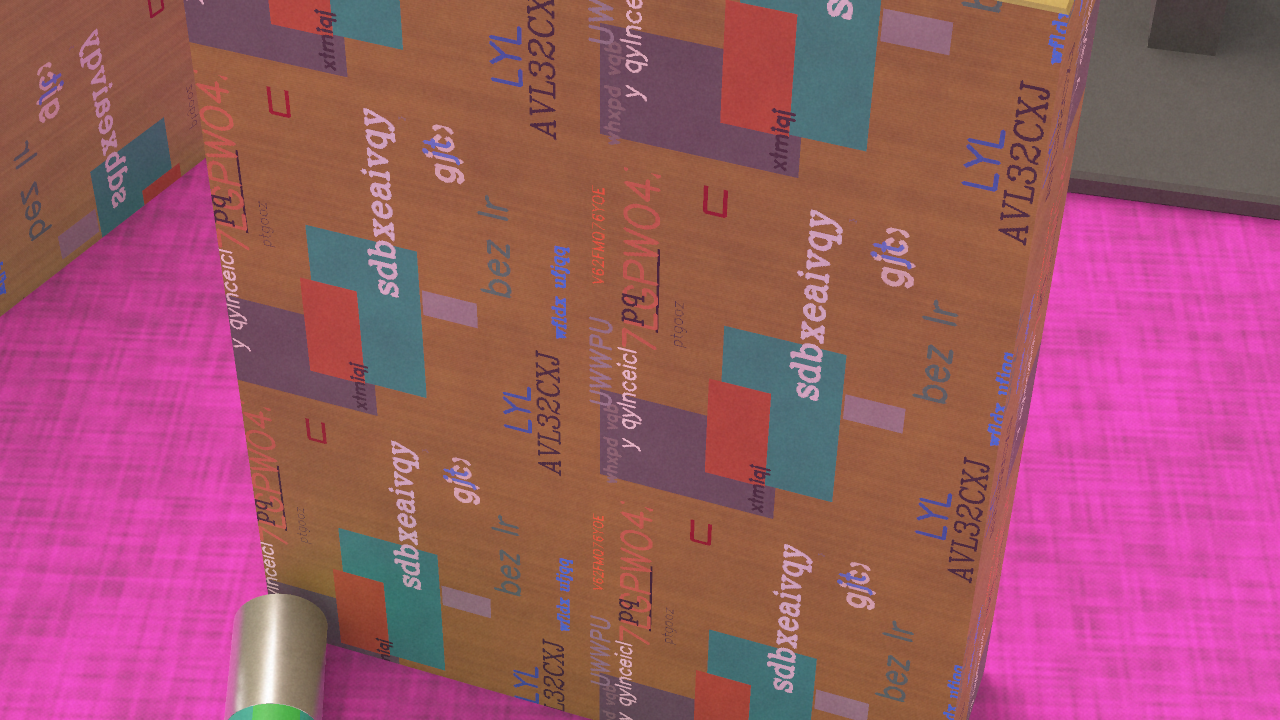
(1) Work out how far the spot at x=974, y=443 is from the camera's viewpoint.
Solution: Approx. 52.8 centimeters.
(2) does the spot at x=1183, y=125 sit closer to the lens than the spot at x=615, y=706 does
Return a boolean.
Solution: False
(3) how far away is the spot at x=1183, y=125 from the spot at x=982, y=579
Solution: Approx. 31.4 centimeters.
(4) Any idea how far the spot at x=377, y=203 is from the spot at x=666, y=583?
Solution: Approx. 12.7 centimeters.
